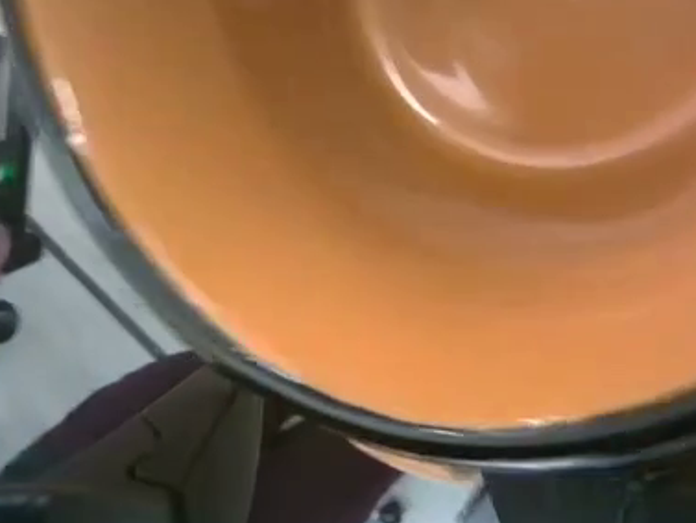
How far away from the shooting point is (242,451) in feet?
0.277

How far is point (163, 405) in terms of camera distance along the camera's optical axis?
0.245ft

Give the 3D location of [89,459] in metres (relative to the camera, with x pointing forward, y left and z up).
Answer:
(0.061, 0.027, -0.021)

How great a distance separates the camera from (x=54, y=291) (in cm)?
213.9

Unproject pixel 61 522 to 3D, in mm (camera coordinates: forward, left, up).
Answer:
(36, 18, -16)

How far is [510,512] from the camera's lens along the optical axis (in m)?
0.087

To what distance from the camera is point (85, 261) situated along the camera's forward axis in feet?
6.492

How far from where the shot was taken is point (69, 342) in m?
2.188

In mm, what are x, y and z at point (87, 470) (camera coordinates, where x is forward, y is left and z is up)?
(59, 26, -21)

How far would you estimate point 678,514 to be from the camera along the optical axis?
0.179 ft

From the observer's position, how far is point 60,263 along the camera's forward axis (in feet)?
6.751

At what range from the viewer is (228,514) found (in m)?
0.077
